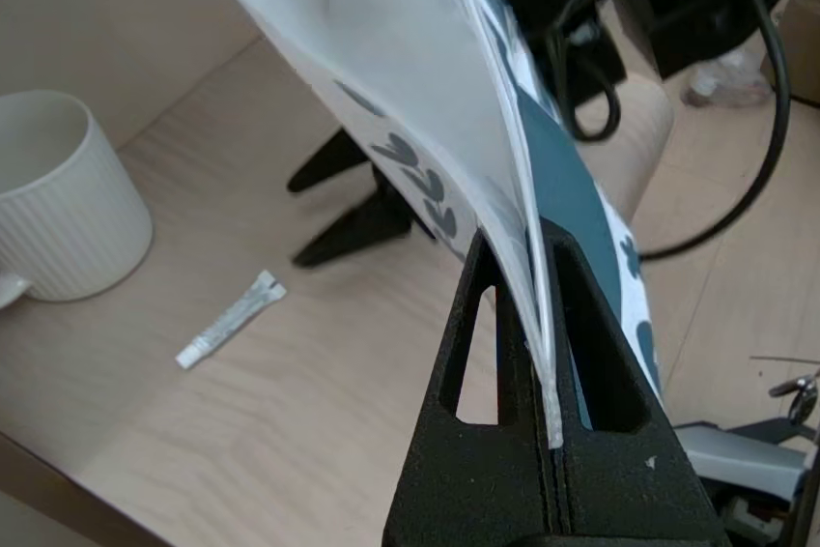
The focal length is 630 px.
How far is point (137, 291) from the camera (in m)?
0.395
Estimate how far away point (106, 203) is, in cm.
37.2
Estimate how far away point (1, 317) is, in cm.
38.2
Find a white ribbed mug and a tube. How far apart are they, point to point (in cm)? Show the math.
White ribbed mug: pixel (33, 198), depth ≈ 33.6 cm
Tube: pixel (230, 319), depth ≈ 38.1 cm
Difference across the image ≈ 11.2 cm
Depth difference = 38.1 - 33.6 = 4.5 cm
Total distance = √(difference across the image² + depth difference²) = √(11.2² + 4.5²) = 12.1 cm
